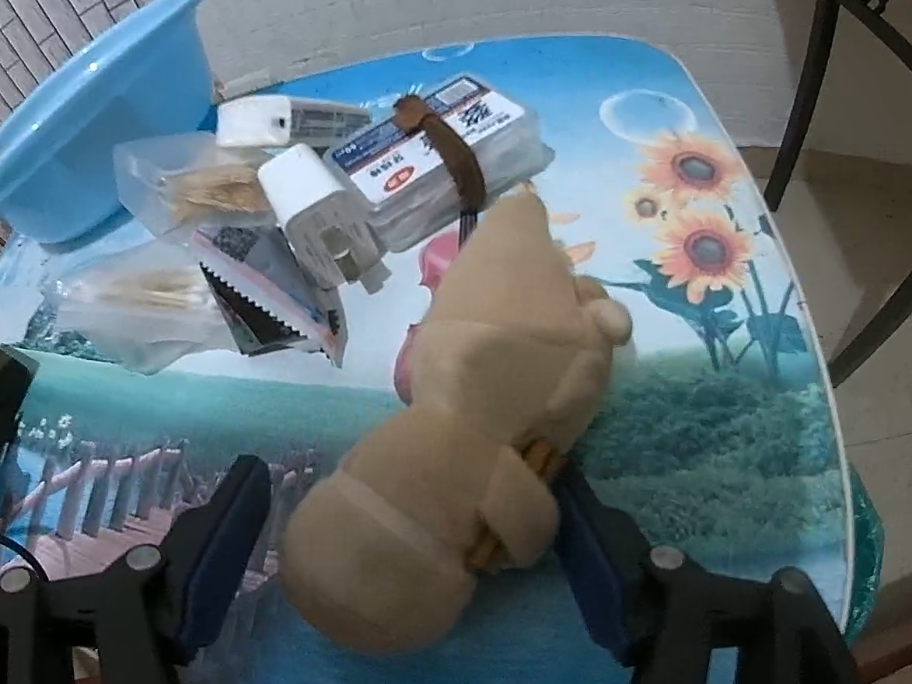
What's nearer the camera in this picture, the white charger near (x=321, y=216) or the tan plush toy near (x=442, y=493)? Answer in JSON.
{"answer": "tan plush toy"}

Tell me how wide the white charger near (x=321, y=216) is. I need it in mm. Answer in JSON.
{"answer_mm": 29}

